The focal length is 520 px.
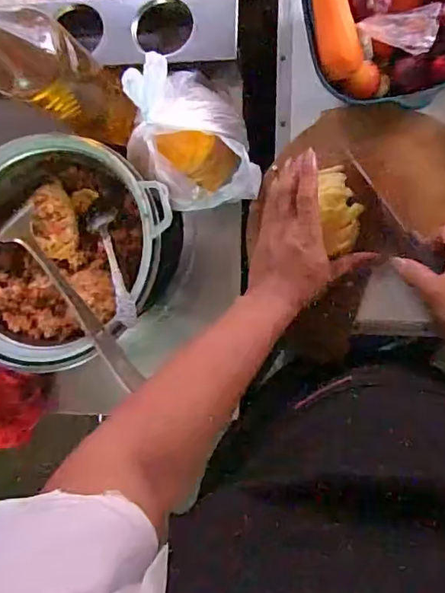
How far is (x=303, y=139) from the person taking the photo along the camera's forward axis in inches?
24.39

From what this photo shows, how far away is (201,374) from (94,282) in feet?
0.79

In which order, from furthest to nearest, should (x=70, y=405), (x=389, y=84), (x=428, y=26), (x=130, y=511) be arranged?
1. (x=70, y=405)
2. (x=389, y=84)
3. (x=428, y=26)
4. (x=130, y=511)

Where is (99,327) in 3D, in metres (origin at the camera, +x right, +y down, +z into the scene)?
(-0.139, 0.033, 0.609)

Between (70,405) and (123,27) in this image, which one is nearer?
(123,27)

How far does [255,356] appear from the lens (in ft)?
1.68

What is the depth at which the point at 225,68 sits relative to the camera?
26.45 inches

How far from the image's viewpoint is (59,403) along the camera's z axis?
77.2 cm

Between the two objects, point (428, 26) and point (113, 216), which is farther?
point (113, 216)

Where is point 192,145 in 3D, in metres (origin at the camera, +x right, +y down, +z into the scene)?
(-0.037, -0.189, 0.629)

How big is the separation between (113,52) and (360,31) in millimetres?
325

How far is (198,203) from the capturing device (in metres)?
0.69

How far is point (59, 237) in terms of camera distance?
650mm

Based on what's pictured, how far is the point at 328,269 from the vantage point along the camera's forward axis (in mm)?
578

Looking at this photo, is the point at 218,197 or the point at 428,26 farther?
the point at 218,197

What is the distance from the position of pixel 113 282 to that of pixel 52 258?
0.307 ft

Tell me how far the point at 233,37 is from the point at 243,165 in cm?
18.0

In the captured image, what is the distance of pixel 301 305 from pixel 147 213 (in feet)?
0.68

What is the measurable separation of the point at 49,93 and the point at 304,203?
0.29 meters

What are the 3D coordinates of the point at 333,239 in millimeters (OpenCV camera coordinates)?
(128, -66, 582)

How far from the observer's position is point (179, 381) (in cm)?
44.8

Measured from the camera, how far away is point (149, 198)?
610 mm

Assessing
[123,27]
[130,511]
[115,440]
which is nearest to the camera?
[130,511]
